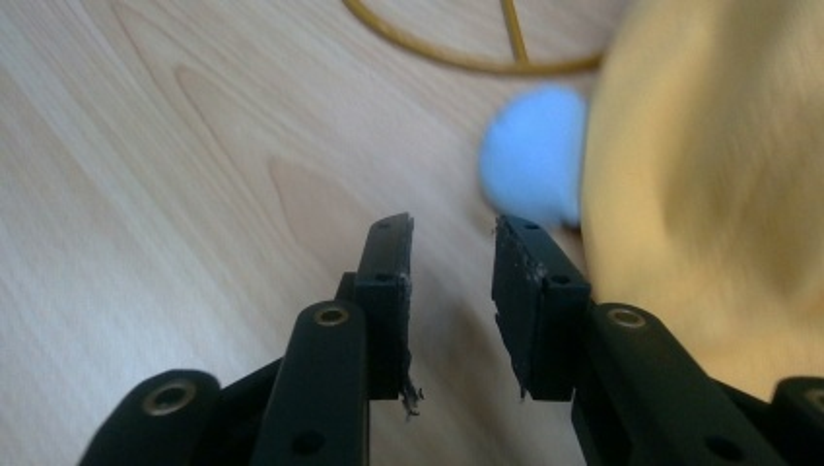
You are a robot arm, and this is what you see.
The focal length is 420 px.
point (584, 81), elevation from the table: 0.00m.
